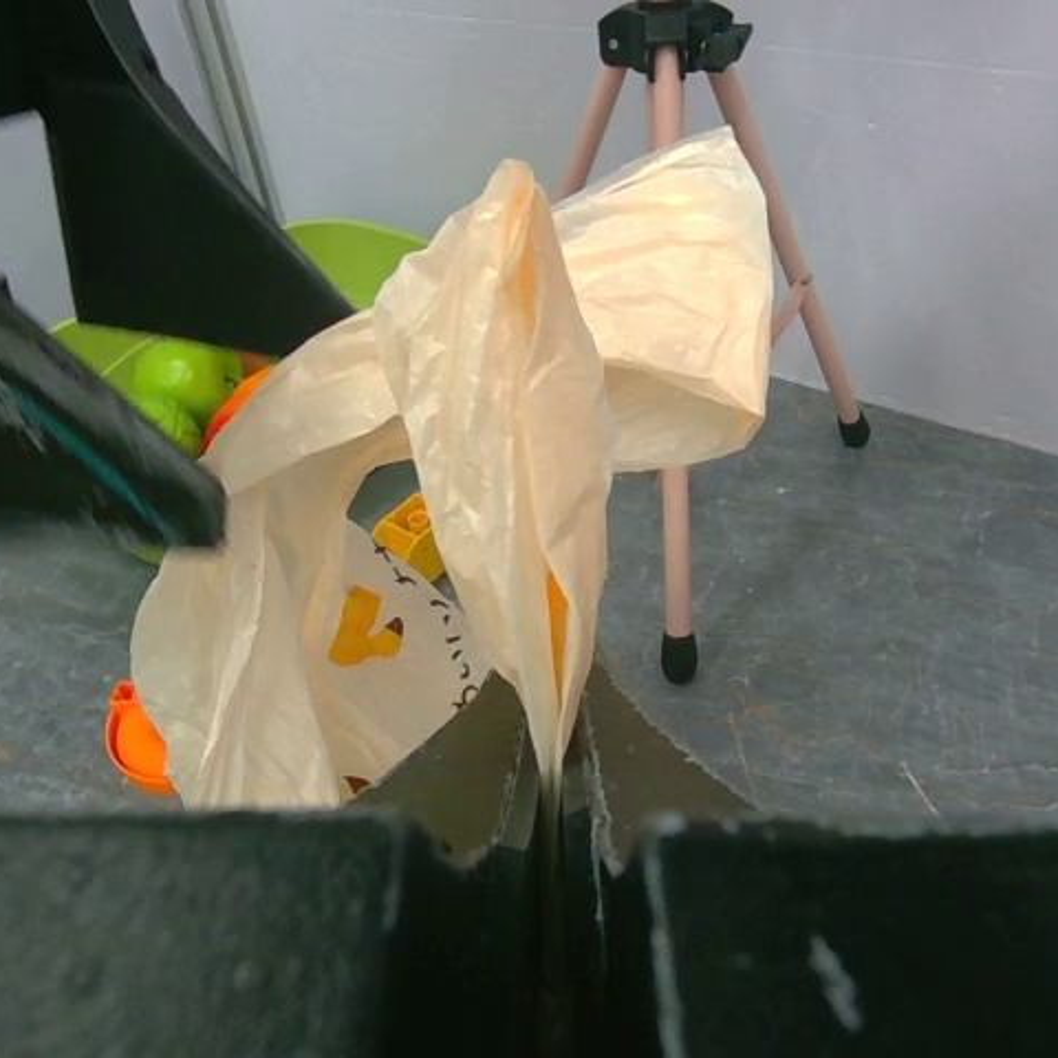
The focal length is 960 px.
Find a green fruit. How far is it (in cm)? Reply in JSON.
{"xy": [181, 373], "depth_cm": 68.0}
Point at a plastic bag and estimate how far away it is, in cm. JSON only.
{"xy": [552, 362], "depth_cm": 10.6}
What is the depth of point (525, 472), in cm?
10.1
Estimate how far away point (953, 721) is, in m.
0.487
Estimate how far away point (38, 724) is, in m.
0.535
